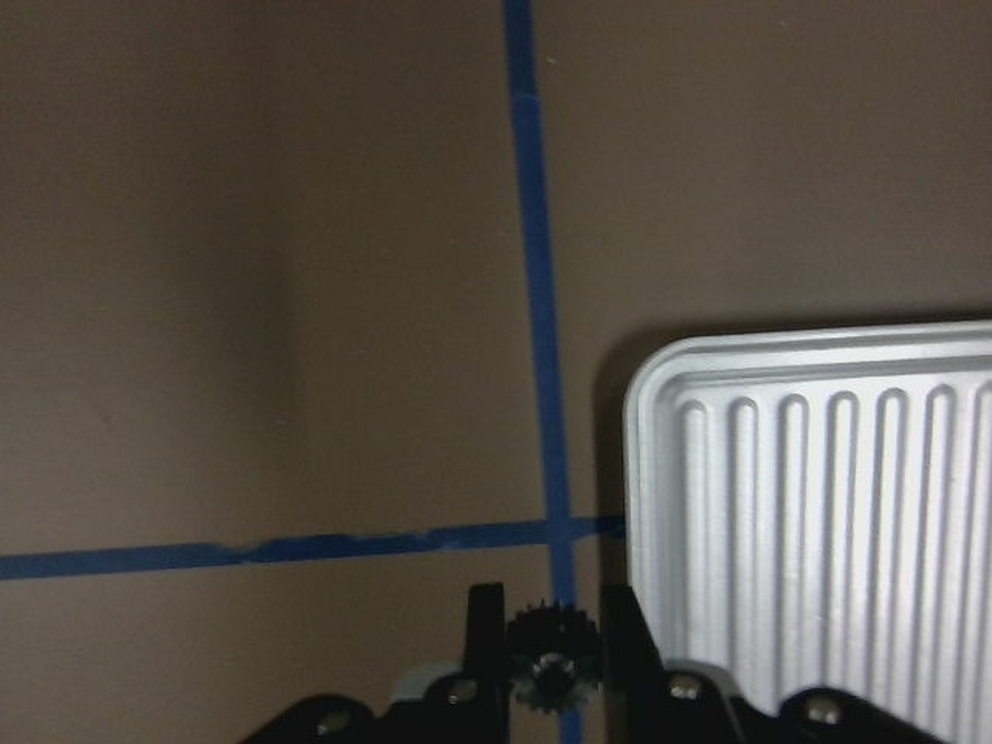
Could you tell me the width of the gear at <552, 642>?
A. 0.029 metres
B. 0.017 metres
Answer: B
